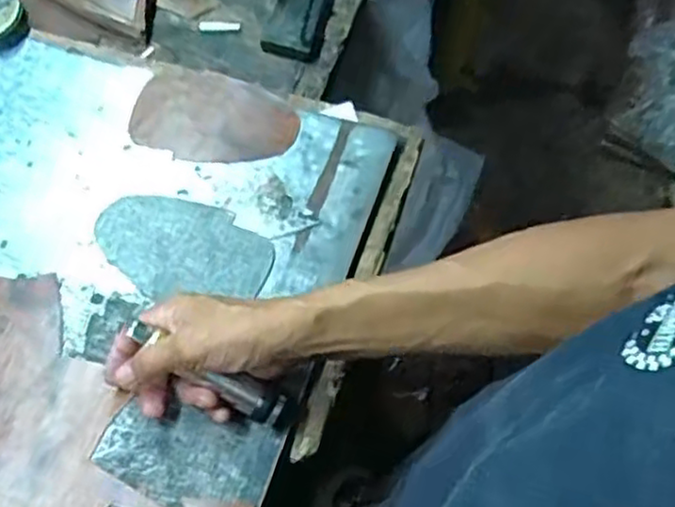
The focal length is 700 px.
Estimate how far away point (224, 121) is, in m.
0.641
